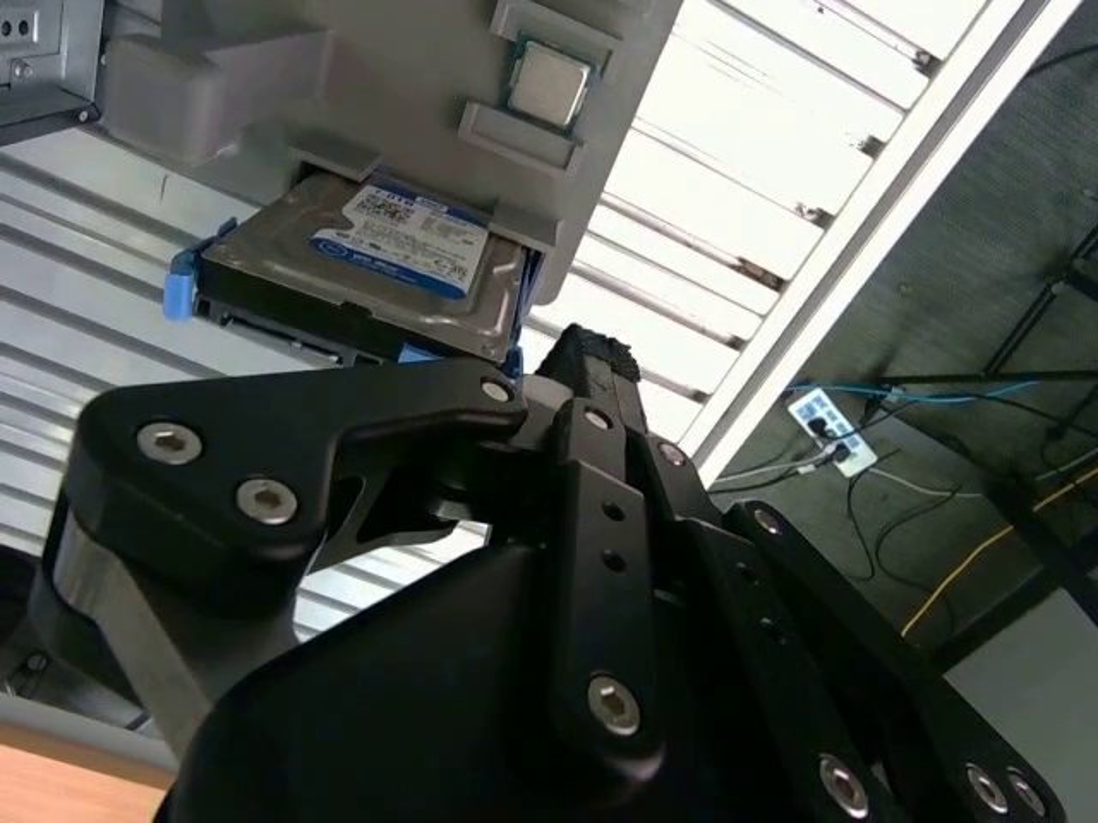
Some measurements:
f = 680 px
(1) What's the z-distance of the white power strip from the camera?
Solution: 134.5 cm
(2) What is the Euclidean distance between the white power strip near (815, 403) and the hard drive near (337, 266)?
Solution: 126.6 cm
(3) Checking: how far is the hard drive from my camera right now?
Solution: 23.5 cm
